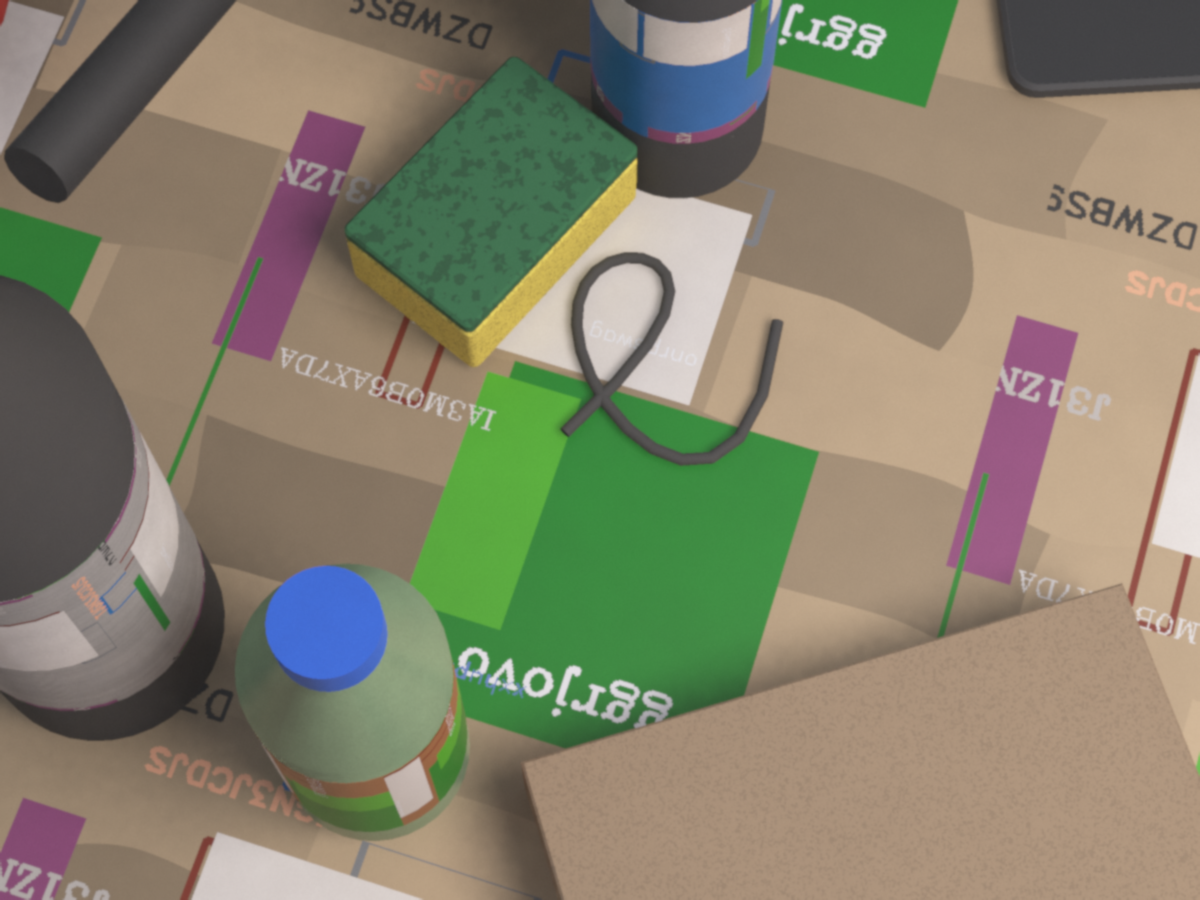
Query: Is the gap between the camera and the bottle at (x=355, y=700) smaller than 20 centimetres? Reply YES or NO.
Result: NO.
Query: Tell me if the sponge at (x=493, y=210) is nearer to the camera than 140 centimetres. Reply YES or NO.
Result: YES.
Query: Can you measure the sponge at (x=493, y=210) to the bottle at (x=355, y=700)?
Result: Approximately 20.5 centimetres.
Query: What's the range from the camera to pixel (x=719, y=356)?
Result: Estimated at 76.3 centimetres.
